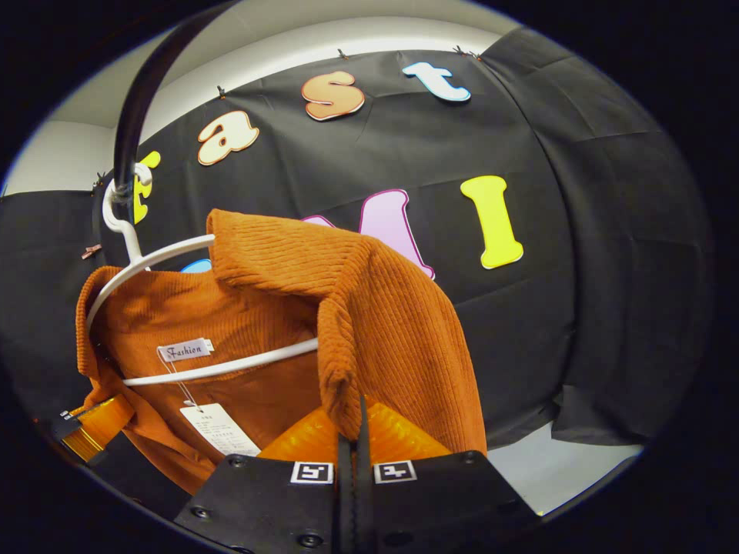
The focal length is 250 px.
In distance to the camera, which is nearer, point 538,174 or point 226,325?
point 226,325

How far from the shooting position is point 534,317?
666mm

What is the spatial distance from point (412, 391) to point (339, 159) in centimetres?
65.5

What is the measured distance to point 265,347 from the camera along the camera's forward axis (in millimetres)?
137

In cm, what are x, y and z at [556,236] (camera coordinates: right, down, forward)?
(63.0, -15.7, 64.0)

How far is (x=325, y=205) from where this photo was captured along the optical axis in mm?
610

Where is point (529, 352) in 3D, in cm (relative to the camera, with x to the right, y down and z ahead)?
(55.7, 28.8, 68.1)

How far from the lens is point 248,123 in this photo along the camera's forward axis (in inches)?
22.76

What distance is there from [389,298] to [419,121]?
73.2 centimetres

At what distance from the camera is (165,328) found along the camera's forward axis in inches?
5.28

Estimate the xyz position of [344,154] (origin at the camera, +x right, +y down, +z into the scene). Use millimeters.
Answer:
(-62, -385, 600)

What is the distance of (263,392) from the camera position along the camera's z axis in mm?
140

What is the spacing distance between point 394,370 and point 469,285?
578 mm

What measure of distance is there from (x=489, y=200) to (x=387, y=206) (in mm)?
305

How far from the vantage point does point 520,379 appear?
0.693 metres

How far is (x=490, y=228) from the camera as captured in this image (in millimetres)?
628

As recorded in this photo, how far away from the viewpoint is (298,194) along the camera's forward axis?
0.606 meters

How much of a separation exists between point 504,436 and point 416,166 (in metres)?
1.222

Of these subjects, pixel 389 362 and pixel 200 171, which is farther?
pixel 200 171

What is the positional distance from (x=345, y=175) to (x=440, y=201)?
0.267 meters

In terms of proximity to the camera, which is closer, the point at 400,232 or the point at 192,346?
the point at 192,346
